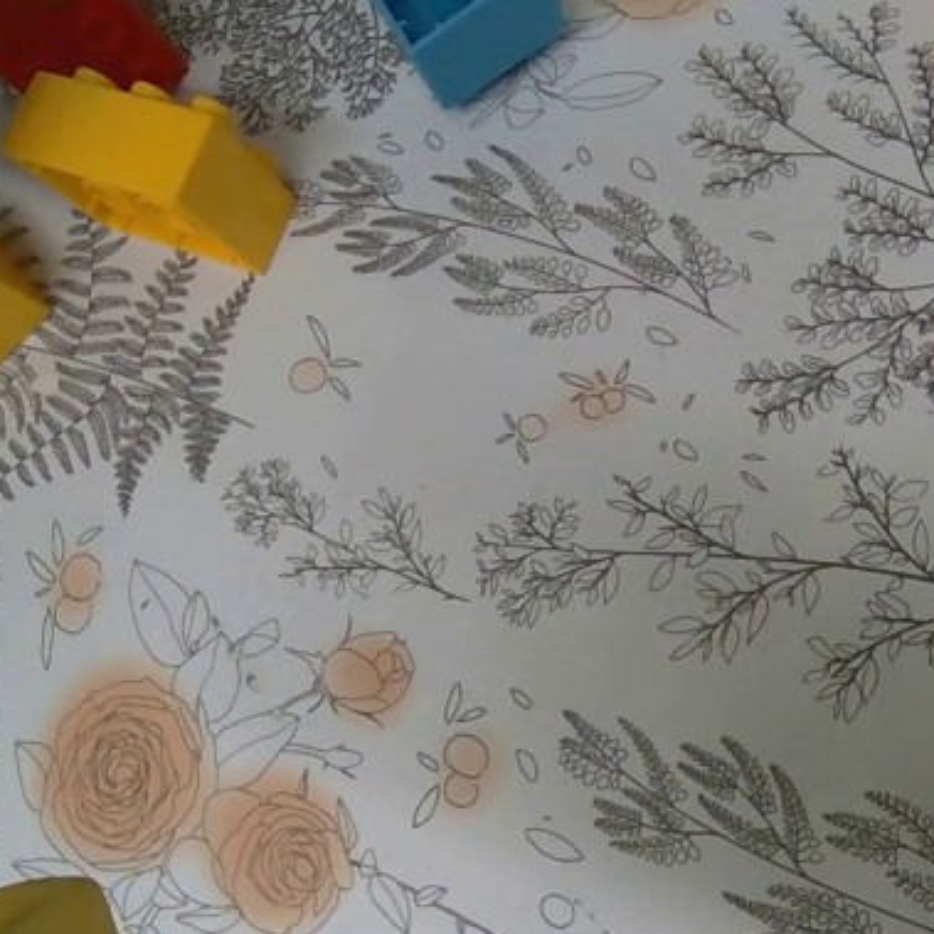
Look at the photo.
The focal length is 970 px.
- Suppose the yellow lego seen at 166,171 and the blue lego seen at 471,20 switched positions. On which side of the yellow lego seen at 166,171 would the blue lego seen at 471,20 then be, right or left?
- Left
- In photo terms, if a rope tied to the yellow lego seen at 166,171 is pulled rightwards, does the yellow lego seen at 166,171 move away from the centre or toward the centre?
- Toward the centre
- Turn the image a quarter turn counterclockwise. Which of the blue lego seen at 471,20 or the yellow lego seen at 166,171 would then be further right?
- The yellow lego
